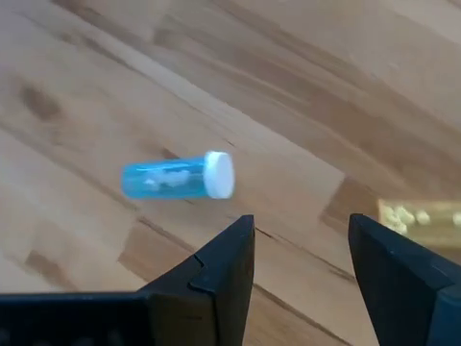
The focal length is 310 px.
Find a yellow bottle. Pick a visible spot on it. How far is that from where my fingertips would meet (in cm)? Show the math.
Where the fingertips would meet: pixel (307, 227), depth ≈ 10.9 cm
Yellow bottle: pixel (451, 223), depth ≈ 17.0 cm
Ahead = object depth − fingertip depth = 17.0 − 10.9 = 6.1 cm
Right of the fingertips ≈ 8.5 cm
Down from the fingertips ≈ 0.9 cm
Total distance = √(ahead² + right² + down²) = √(6.1² + 8.5² + 0.9²) = 10.5 cm
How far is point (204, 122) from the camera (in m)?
0.189
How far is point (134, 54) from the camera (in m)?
0.193
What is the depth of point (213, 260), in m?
0.071
